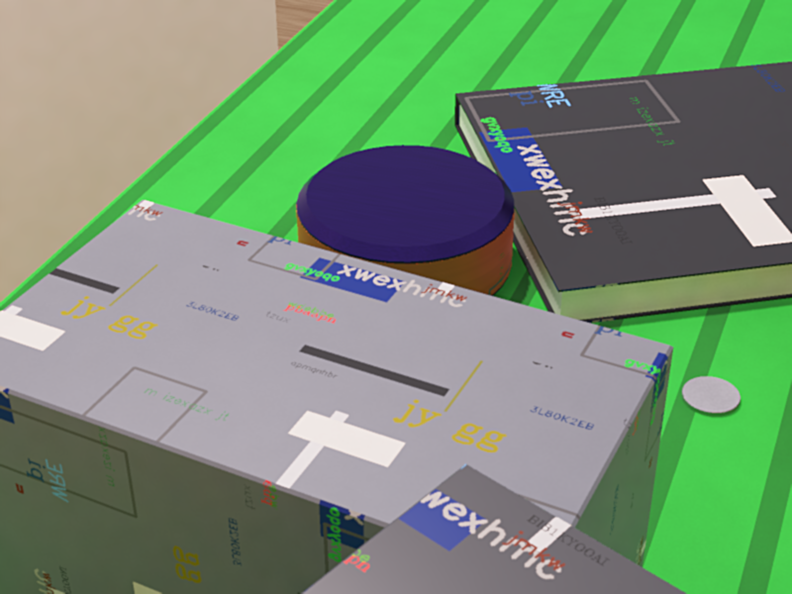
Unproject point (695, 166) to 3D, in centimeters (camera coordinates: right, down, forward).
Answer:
(12.8, -5.5, 57.3)

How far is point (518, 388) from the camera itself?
333mm

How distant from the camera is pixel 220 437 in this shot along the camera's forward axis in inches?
12.56

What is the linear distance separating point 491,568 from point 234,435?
0.10 metres

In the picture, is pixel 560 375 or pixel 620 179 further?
pixel 620 179

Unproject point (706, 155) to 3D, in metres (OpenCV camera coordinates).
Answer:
(0.134, -0.061, 0.581)

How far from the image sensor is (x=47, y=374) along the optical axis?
0.34 meters

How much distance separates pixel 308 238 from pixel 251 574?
203mm

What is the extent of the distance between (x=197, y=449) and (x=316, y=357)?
0.04 metres

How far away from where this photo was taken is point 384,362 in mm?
342

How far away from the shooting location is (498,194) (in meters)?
0.52

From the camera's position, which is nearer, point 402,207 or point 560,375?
point 560,375

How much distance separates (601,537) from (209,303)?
0.397 feet

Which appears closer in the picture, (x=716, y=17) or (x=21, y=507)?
(x=21, y=507)

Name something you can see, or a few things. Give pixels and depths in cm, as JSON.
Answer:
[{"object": "can", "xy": [413, 214], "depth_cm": 50.9}]

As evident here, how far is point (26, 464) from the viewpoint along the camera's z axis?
347mm

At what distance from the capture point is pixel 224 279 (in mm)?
373

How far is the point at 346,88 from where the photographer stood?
2.212 feet
